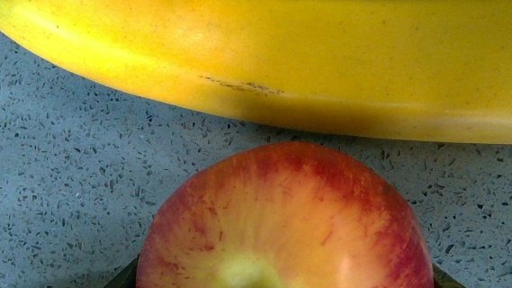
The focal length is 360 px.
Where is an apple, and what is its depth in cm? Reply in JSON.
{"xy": [285, 278], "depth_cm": 6.6}
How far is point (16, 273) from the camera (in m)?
0.156
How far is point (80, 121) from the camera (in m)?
0.155
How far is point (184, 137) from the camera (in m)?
0.142
